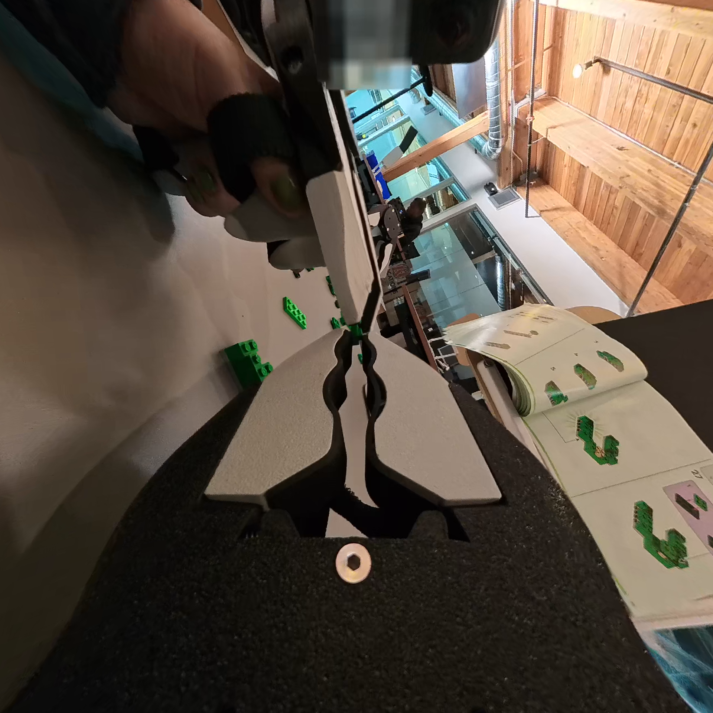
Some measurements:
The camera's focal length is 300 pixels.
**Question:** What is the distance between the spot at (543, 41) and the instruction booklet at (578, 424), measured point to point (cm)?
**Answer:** Best guess: 571.9cm.

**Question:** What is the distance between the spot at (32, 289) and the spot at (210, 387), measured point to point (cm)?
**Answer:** Best guess: 7.3cm.

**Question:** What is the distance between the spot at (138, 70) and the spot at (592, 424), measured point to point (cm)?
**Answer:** Best guess: 47.3cm.

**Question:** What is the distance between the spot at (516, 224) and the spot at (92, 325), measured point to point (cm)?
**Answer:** Best guess: 593.8cm.

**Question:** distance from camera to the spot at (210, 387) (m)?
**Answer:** The camera is 0.150m from the spot at (210, 387).

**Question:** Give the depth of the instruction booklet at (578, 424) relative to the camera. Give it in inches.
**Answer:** Close to 13.8in.

